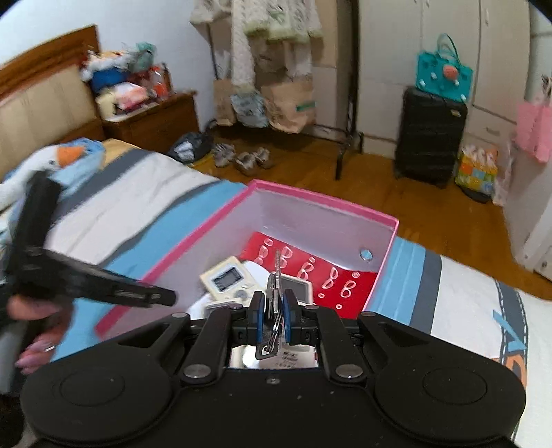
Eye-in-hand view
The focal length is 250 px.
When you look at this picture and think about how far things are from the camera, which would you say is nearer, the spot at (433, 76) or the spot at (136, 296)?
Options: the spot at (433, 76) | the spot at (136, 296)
the spot at (136, 296)
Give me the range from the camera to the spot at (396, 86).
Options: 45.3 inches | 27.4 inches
45.3 inches
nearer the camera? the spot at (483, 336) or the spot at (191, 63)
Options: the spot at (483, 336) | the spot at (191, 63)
the spot at (483, 336)
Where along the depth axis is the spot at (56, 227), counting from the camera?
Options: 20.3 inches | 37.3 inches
20.3 inches
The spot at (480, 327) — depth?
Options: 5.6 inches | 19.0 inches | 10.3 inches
10.3 inches
